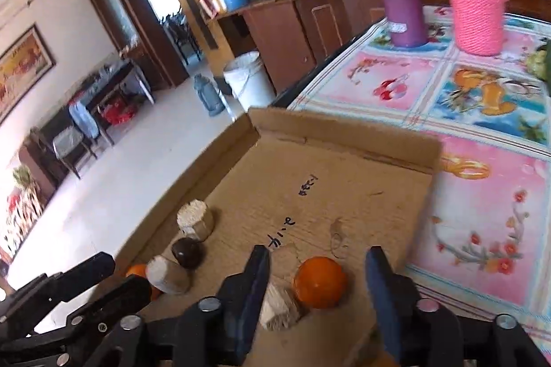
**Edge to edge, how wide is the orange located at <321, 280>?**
A gripper closing on the orange located at <321, 280> needs an opening of about 30 mm.

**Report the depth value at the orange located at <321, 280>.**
The estimated depth of the orange located at <321, 280> from the camera is 145 mm.

